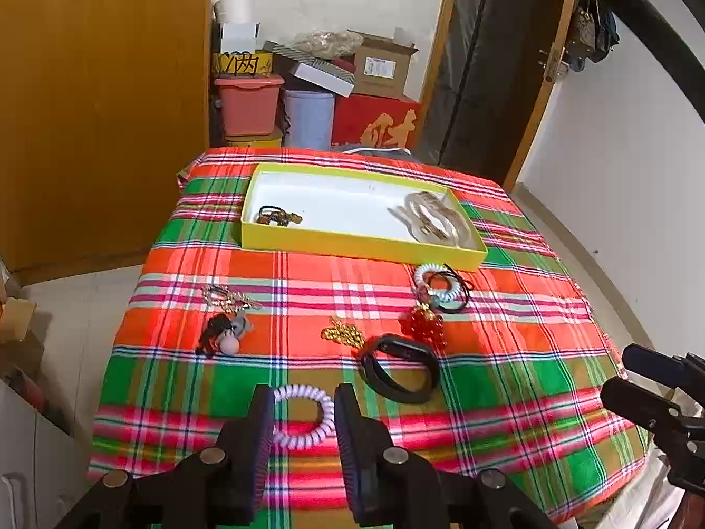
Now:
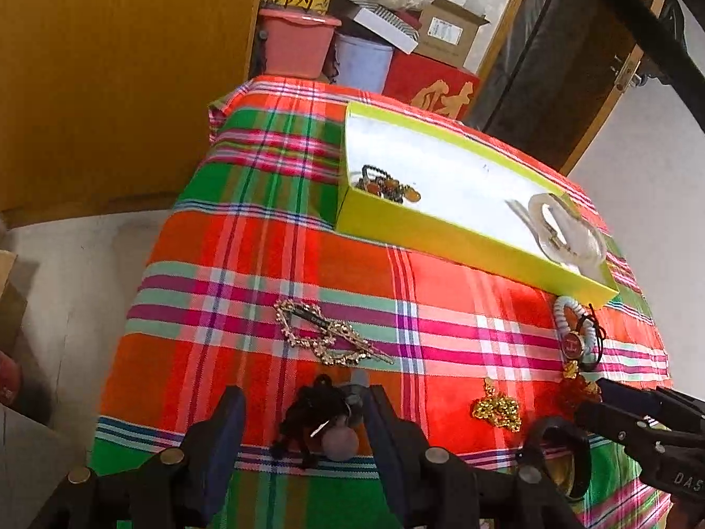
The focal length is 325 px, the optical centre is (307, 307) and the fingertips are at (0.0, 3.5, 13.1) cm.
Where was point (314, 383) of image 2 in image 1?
[216, 317]
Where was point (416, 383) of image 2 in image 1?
[281, 320]
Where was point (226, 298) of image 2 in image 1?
[178, 287]
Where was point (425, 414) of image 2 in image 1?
[285, 335]
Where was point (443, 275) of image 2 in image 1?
[311, 263]
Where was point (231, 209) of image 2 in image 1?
[183, 244]
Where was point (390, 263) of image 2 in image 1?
[273, 261]
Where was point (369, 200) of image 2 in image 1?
[259, 228]
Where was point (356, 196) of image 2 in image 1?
[251, 227]
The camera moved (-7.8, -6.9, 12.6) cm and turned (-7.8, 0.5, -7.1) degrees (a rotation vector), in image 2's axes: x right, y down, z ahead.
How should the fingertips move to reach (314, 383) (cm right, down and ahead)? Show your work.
Same point in image 1: (216, 317)
Lens distortion: small
Without the rotation = (216, 317) rotated by (7.8, -0.5, 7.1) degrees = (214, 261)
Parallax in y = 261 − 383 = -122 px
Pixels from centre = 261 − 307 = -46 px
Depth = (focal length × move down − pixels from centre × move ahead) / parallax = (325 × (-6.9) − (-46) × 12.6) / (-122) = (-2242.5 − (-579.6)) / (-122) = -1662.9 / (-122) = 13.6 cm
Right of the camera = (x − centre x) × depth / focal length = (314 − 307) × 13.6 / 325 = 0.3 cm
Down from the camera = (y − centre y) × depth / focal length = (383 − 307) × 13.6 / 325 = 3.2 cm
From the fingertips = (right, down, depth) − fingertips = (0.3, 3.2, 13.6) − (0.0, 3.5, 13.1) = (0.3, -0.3, 0.5) cm
Between the fingers? maybe
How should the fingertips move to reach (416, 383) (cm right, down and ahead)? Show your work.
Same point in image 1: (281, 320)
Lens distortion: small
Without the rotation = (281, 320) rotated by (7.8, -0.5, 7.1) degrees = (279, 272)
Parallax in x = 279 − 416 = -137 px
Pixels from centre = 279 − 307 = -28 px
Depth = (focal length × move right − pixels from centre × move ahead) / parallax = (325 × (-7.8) − (-28) × 12.6) / (-137) = (-2535 − (-352.8)) / (-137) = -2182.2 / (-137) = 15.9 cm
Right of the camera ≈ 5.7 cm
Down from the camera ≈ 4.0 cm
From the fingertips = (right, down, depth) − fingertips = (5.7, 4.0, 15.9) − (0.0, 3.5, 13.1) = (5.7, 0.5, 2.8) cm
Between the fingers? no
